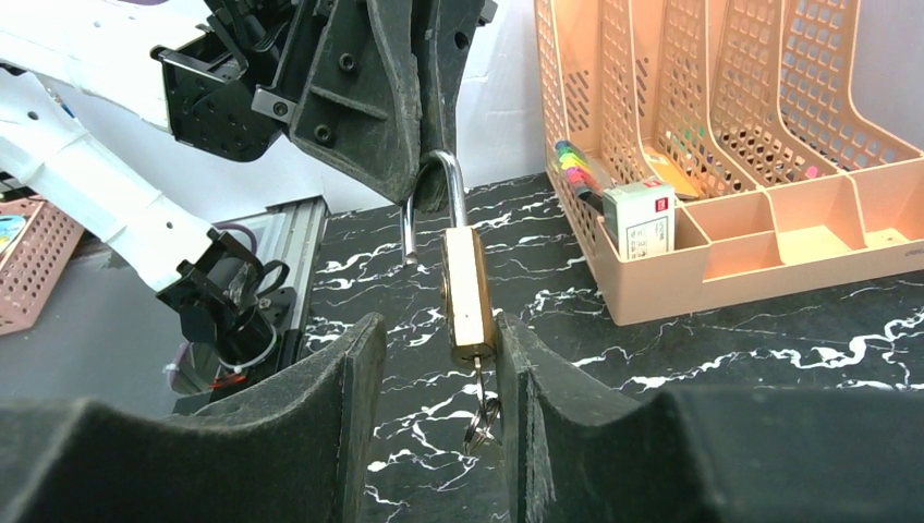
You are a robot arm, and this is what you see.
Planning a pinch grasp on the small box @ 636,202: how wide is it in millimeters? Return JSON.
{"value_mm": 60}
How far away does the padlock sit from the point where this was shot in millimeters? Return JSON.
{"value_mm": 116}
